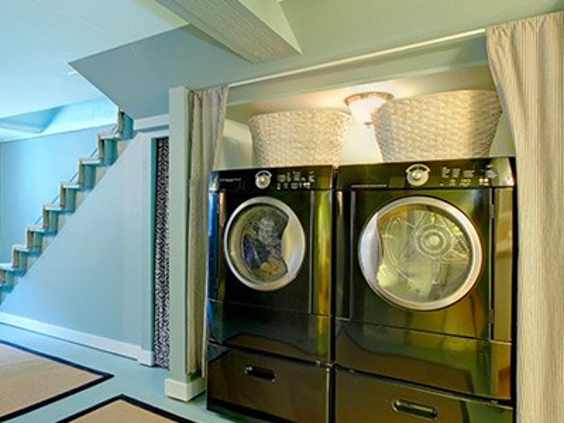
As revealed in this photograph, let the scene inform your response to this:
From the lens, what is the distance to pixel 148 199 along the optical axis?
325cm

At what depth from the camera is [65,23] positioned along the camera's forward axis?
2.20 meters

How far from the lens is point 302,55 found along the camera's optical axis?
7.15ft

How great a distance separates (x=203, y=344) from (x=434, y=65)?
195cm

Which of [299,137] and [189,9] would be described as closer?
[189,9]

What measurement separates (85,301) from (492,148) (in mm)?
3417

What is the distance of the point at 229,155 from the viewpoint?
280cm

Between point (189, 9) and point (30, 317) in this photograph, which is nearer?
point (189, 9)

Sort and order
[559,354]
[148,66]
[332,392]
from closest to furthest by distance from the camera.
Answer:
[559,354] < [332,392] < [148,66]

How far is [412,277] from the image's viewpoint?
1909 mm

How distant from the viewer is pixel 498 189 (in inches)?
68.3

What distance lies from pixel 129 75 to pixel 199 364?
2008mm

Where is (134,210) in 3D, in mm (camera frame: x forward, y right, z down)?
(3387, -1257, -5)

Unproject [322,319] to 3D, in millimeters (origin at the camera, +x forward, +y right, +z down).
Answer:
(2038, 189, 528)

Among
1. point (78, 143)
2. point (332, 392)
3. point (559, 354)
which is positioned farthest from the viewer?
point (78, 143)

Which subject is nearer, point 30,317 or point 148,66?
point 148,66

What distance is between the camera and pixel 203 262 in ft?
8.30

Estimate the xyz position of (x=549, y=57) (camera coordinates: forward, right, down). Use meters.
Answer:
(1.68, 1.01, -0.59)

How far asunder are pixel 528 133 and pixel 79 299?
3.62 m

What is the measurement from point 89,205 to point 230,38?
7.90ft

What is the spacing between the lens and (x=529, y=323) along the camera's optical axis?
1678 millimetres

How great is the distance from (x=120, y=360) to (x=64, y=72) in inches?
91.4

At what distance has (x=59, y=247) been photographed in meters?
3.82
